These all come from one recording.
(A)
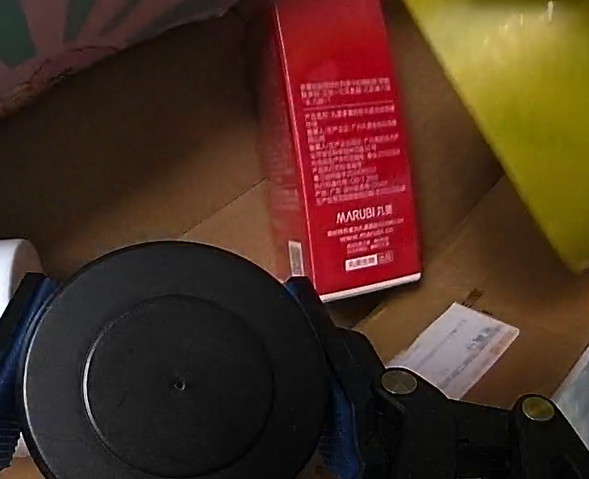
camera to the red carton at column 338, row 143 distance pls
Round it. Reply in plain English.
16 cm from the camera.
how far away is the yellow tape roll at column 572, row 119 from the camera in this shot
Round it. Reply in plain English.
Its depth is about 8 cm.
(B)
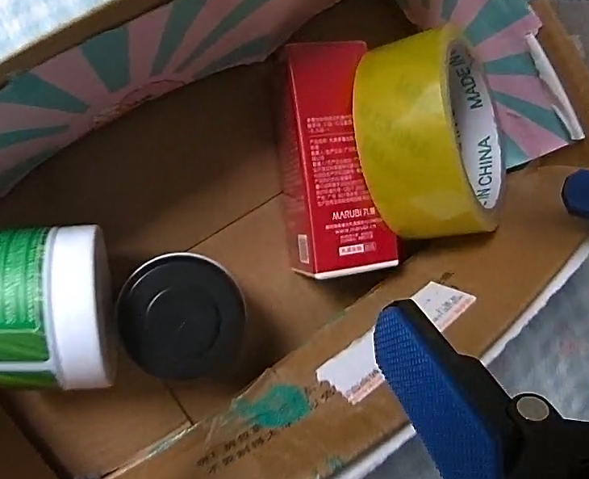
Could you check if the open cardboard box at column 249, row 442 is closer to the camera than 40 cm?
yes
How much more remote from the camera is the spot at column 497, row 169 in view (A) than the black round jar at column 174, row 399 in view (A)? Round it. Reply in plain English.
Around 15 cm, I think.
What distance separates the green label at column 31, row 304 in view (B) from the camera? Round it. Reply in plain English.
Roughly 16 cm from the viewpoint.
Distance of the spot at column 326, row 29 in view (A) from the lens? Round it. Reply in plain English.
Close to 15 cm.
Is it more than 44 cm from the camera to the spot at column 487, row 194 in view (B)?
no
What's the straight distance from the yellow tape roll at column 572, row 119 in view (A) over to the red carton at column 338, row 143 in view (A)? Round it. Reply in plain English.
roughly 9 cm
